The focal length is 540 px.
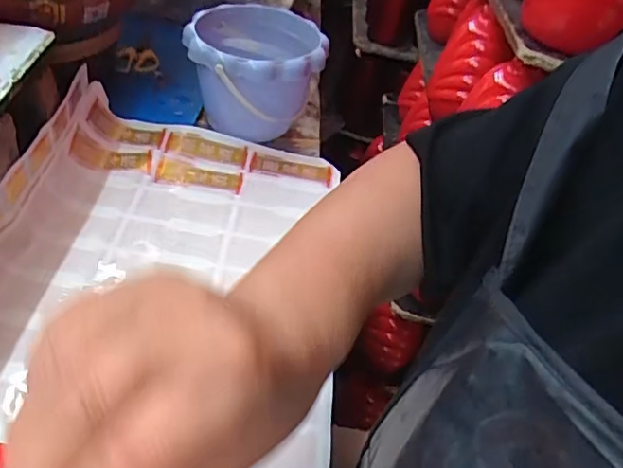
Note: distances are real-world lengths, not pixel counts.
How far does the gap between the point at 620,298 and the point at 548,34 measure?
34.7 centimetres

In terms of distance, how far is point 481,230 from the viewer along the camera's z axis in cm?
30.1

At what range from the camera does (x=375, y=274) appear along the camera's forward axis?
29.5 cm

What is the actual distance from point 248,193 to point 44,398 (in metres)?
0.45

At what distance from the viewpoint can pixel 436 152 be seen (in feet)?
1.18

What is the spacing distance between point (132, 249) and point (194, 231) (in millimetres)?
67

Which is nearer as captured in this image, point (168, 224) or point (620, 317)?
point (620, 317)

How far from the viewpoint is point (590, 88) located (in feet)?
0.84

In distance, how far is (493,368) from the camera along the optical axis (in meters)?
0.23

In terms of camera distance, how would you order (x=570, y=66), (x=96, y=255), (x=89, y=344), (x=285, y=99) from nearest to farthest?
(x=89, y=344), (x=570, y=66), (x=96, y=255), (x=285, y=99)

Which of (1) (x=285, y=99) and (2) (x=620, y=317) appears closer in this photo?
(2) (x=620, y=317)

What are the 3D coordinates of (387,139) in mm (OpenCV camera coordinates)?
(158, -200, 1183)

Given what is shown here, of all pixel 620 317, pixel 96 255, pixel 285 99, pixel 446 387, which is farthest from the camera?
pixel 285 99

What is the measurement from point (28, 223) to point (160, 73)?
0.37m

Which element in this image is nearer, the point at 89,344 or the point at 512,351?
the point at 89,344

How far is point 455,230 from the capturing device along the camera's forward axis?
0.32 meters

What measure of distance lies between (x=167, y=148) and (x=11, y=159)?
20.6 centimetres

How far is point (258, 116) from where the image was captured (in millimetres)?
623

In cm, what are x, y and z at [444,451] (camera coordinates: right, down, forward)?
(5.6, 9.2, 23.3)

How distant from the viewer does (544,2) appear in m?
0.48

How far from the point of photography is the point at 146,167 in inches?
23.25

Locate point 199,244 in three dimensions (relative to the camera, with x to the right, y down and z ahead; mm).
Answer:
(-111, 11, 520)

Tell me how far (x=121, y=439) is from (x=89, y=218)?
41.4 cm
